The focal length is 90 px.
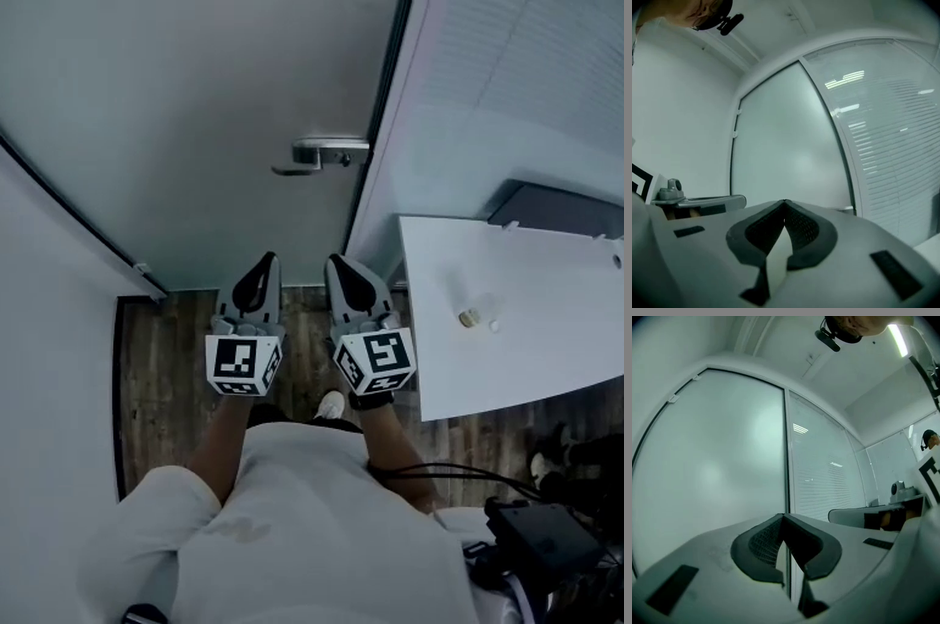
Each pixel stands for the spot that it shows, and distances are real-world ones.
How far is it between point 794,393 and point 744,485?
112.8cm

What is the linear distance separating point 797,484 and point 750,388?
871mm

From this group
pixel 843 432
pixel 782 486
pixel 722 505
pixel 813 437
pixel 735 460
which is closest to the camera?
pixel 722 505

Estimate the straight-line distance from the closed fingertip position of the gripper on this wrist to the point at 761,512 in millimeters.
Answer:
336

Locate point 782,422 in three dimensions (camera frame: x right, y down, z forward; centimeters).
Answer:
(-2.3, -35.6, 63.8)

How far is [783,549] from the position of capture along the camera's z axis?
0.374 metres

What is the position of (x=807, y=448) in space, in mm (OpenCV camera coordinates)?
(163, -162, 674)

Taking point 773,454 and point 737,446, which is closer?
point 737,446

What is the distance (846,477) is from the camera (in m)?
0.887

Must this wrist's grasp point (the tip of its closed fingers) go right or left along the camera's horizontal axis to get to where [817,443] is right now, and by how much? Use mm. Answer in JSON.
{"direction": "right", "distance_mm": 271}

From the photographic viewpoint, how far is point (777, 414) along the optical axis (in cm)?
64.0

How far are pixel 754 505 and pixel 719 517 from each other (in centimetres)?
16.3

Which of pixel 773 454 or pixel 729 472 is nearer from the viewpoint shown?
pixel 729 472

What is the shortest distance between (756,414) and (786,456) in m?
0.350

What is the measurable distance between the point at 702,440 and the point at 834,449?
1.111m

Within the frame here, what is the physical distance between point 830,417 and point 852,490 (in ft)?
3.543

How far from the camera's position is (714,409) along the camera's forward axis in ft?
1.299

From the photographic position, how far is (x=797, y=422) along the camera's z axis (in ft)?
2.355

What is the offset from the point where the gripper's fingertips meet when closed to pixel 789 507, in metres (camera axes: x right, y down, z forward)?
(0.016, 0.145, 0.348)

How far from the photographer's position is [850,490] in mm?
860

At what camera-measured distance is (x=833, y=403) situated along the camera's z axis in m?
1.669

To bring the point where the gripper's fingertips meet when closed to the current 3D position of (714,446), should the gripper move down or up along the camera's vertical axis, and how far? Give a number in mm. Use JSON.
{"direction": "up", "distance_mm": 165}

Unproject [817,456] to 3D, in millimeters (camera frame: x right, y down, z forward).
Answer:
(257, -115, 717)

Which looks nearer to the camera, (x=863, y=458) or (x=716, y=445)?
(x=716, y=445)

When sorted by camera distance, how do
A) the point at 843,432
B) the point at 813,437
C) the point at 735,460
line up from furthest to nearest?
the point at 843,432, the point at 813,437, the point at 735,460

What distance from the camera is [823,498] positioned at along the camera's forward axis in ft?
2.013

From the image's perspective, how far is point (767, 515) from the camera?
40.0cm
